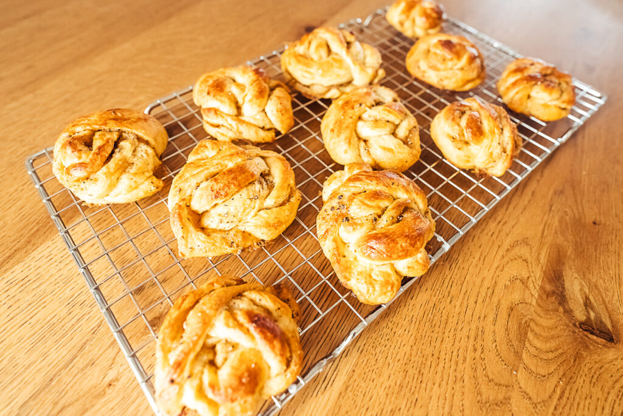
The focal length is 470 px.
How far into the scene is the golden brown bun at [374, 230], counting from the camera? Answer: 29.5 centimetres
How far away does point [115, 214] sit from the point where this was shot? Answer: 34.2 centimetres
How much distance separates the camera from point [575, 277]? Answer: 33.2 centimetres
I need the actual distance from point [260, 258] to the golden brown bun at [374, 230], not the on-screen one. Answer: 8.4 centimetres
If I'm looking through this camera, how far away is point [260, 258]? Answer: 32.5 centimetres
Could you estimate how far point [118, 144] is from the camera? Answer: 33.9 centimetres
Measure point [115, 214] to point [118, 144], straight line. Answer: 5.1 centimetres
